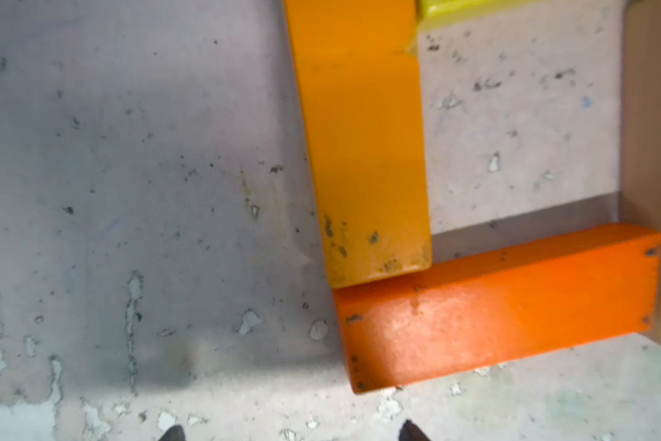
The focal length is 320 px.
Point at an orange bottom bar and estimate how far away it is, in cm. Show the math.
Position in the image: (556, 293)
Opposite edges: (343, 341), (658, 270)
Span in the image = √((658 - 343)² + (341 - 270)²) = 323 px
Actual span ≈ 9.0 cm
Depth = focal length × actual span / span in the image = 320 × 9.0 / 323 = 8.9 cm
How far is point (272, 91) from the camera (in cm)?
8.3
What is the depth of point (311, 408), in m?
0.112
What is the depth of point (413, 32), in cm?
6.9
